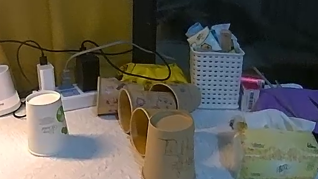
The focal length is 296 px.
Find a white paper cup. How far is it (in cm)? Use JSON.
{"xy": [45, 125], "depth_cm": 42.4}
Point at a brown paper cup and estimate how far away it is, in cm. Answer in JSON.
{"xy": [169, 151], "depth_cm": 34.4}
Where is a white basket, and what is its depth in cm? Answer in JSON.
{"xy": [216, 77], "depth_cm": 53.1}
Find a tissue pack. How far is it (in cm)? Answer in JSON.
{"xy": [278, 154], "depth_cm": 34.2}
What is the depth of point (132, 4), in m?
0.59
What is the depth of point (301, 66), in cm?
79.3
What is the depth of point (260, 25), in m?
0.70
